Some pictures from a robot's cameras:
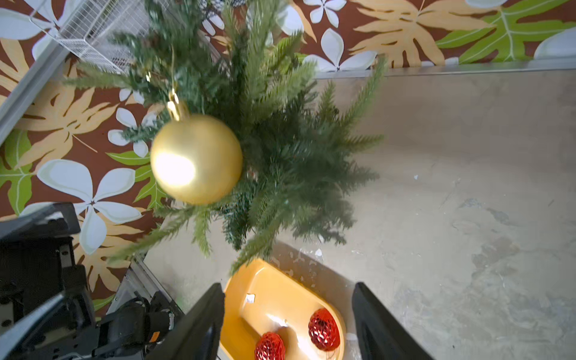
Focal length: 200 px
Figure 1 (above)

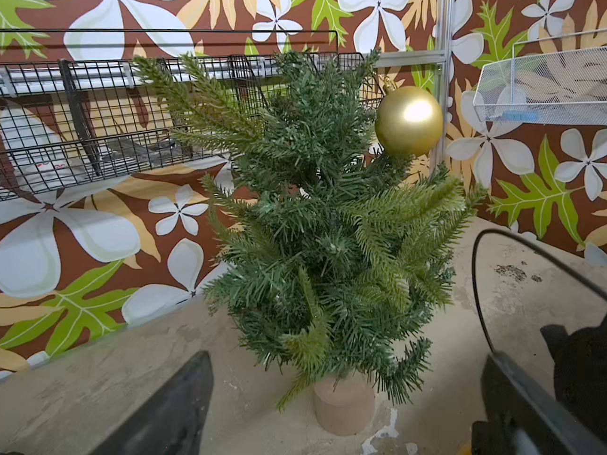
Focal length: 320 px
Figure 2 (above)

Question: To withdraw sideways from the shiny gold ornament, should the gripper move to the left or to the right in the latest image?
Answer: Left.

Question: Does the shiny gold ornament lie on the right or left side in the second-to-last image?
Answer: Left.

